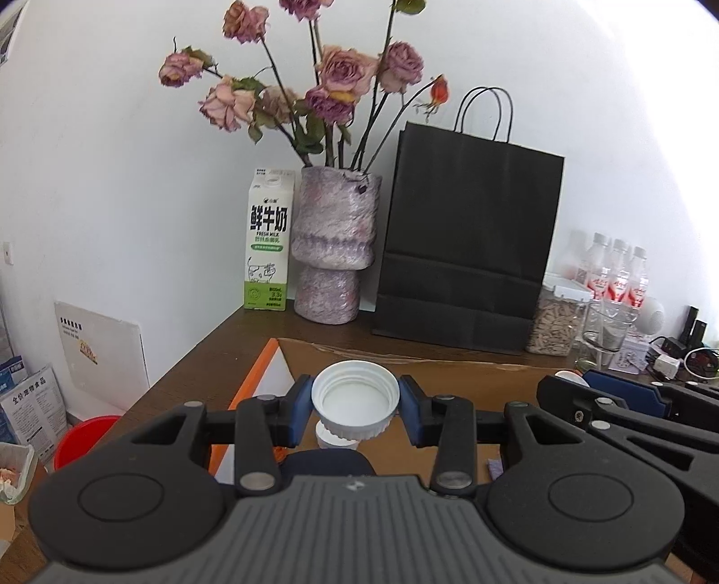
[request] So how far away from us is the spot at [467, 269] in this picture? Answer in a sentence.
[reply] Measured from the camera, the spot at [467, 269] is 48.7 centimeters away.
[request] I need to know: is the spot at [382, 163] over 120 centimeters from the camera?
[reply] nope
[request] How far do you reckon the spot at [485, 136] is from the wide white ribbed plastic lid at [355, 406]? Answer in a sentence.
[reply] The distance of the spot at [485, 136] from the wide white ribbed plastic lid at [355, 406] is about 53.8 centimeters.
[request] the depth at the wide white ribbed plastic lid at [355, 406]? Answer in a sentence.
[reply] Along the camera's viewing axis, the wide white ribbed plastic lid at [355, 406] is 13.6 centimeters out.
